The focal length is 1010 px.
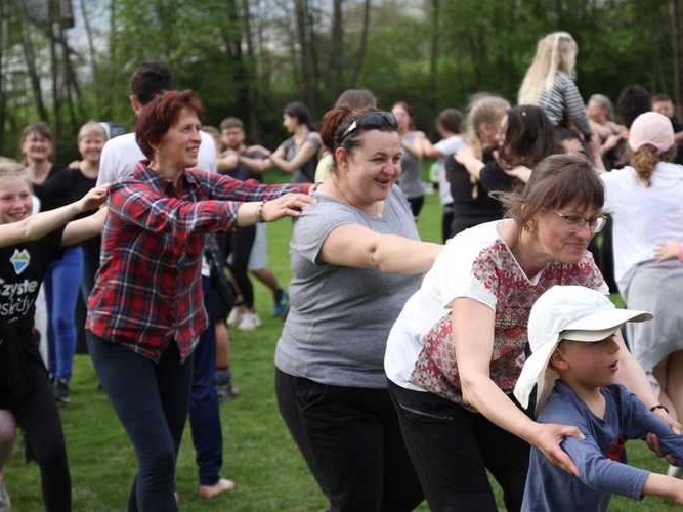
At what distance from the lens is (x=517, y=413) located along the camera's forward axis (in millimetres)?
2726

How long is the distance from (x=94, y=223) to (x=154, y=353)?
2.20 ft

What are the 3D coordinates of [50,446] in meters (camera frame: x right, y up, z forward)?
(-1.25, -0.82, 4.32)

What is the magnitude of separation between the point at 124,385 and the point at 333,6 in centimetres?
3626

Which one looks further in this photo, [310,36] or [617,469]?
[310,36]

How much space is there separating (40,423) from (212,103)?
1419 inches

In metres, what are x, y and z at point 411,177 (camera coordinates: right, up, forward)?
(0.76, 0.85, 11.02)

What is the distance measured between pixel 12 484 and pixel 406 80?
37.1 metres

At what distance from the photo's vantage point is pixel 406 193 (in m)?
11.0

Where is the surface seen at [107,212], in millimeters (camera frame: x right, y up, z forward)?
(-1039, 193, 4462)

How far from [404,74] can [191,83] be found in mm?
9008

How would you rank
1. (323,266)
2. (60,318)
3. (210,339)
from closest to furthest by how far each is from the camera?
(323,266), (210,339), (60,318)

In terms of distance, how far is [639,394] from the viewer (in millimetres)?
3119

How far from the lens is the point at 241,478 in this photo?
6.17 m

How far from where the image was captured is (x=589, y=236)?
3.02 m

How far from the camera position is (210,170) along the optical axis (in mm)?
5937

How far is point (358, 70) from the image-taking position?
40291 mm

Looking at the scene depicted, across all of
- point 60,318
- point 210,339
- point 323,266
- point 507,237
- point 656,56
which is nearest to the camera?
point 507,237

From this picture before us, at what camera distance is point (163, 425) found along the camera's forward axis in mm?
4344

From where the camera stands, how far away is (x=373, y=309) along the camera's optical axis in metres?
3.87

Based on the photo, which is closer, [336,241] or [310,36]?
[336,241]

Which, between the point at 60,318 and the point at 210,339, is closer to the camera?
the point at 210,339

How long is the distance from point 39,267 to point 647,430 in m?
2.89
